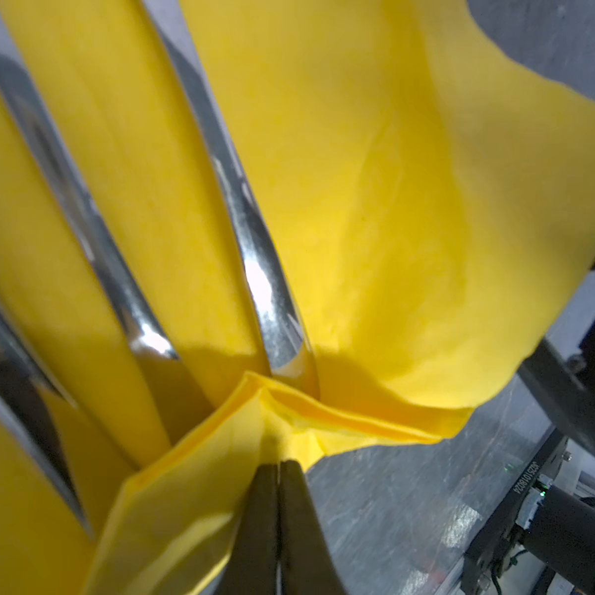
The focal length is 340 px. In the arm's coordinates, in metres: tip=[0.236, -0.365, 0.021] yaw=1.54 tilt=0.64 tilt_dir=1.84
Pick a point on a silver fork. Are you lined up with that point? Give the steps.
Silver fork: at (287, 345)
Where the gripper would land if lowered straight down: (268, 485)
Error right in the image ≈ 0.004 m
Error up in the image ≈ 0.039 m
Image right, in the arm's axes = (cos(yaw), sin(yaw)) = (cos(1.54), sin(1.54)) = (0.031, 1.000)
Image up, in the arm's axes = (-sin(yaw), cos(yaw)) = (-1.000, 0.031)
Move = error right · image right + error up · image up = 0.004 · (0.031, 1.000) + 0.039 · (-1.000, 0.031) = (-0.039, 0.005) m
Target = tip + move = (0.236, -0.365) + (-0.039, 0.005) = (0.197, -0.360) m
Distance to move = √((-0.039)² + 0.005²) = 0.039 m
Lined up (within 0.02 m)? 0.039 ≥ 0.02, so no
